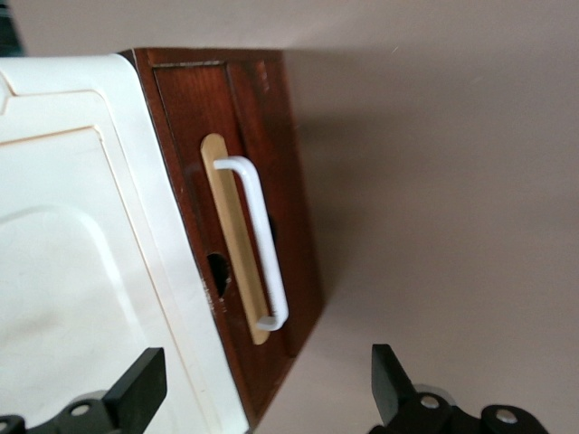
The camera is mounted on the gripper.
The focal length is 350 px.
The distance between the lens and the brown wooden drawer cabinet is 32 centimetres.
